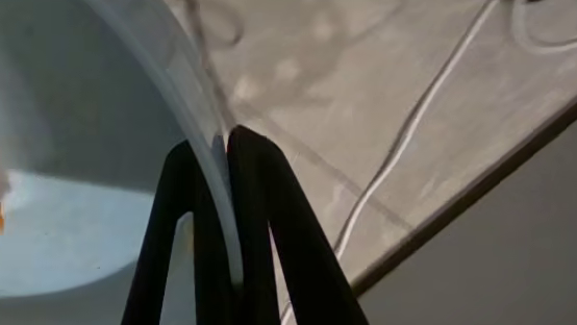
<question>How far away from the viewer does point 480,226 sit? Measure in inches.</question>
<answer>37.0 inches.</answer>
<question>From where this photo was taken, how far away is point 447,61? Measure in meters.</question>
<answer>0.809 meters.</answer>
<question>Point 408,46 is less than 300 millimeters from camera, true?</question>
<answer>No.</answer>
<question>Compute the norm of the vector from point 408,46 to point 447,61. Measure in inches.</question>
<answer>2.4 inches.</answer>
